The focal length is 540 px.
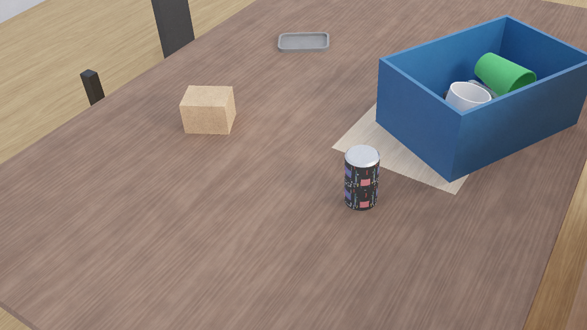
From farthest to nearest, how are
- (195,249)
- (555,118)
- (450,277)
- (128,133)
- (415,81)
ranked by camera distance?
(128,133)
(555,118)
(415,81)
(195,249)
(450,277)

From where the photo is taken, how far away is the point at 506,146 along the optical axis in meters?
1.161

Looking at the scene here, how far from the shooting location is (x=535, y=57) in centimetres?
128.4

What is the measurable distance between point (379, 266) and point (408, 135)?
0.349 metres

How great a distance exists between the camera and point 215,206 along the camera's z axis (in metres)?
1.110

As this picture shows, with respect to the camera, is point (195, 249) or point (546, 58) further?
point (546, 58)

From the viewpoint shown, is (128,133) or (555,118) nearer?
(555,118)

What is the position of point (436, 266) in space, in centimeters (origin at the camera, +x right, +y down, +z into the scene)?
(25.4, 18.0, 96.7)

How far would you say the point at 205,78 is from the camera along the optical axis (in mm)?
1495

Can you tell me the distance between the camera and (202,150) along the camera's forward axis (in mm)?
1253

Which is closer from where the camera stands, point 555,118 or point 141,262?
point 141,262

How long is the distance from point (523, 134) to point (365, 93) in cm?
40.3

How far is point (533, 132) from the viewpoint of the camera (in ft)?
3.881

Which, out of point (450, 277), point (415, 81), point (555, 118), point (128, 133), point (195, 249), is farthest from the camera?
point (128, 133)

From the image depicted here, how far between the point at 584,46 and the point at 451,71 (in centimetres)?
48.3

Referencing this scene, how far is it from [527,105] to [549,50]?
21.9cm

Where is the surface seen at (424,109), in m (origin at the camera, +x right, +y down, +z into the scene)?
(0.269, -0.113, 1.113)

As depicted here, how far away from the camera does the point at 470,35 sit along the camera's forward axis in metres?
1.289

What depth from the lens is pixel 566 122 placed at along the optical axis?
122.9 centimetres

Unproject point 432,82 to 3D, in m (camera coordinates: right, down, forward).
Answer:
(0.334, -0.200, 1.314)

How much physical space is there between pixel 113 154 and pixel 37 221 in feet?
0.768

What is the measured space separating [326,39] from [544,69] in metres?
0.621

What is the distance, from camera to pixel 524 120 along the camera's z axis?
1136 mm
